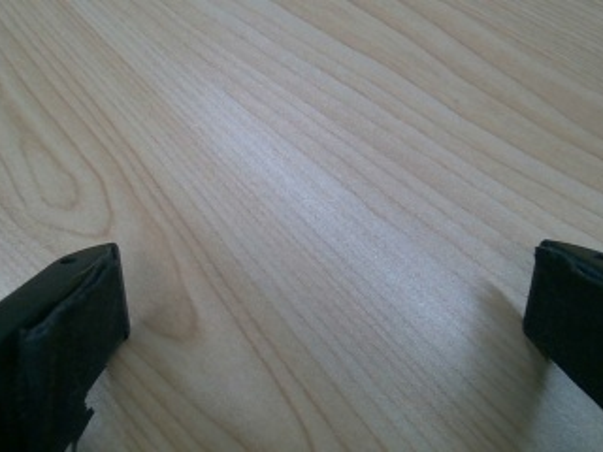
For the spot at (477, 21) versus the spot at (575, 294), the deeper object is the spot at (477, 21).
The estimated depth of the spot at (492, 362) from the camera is 94 mm.
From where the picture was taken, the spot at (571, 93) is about 133 mm away.
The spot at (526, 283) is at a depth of 103 mm.
